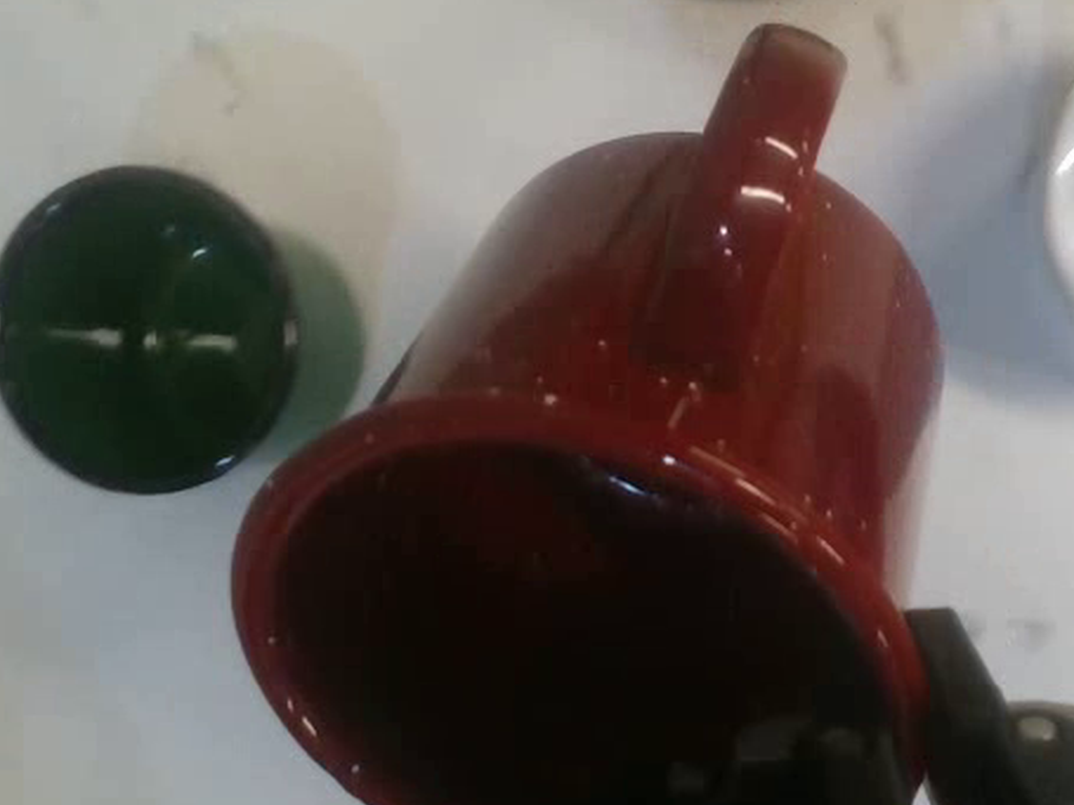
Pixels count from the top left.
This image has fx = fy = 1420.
Q: camera to the small dark green cup distance pls
Roughly is fine.
A: It's 0.43 m away.
Q: Across, is the small dark green cup bigger than 0.2 m? Yes or no?
A: No.
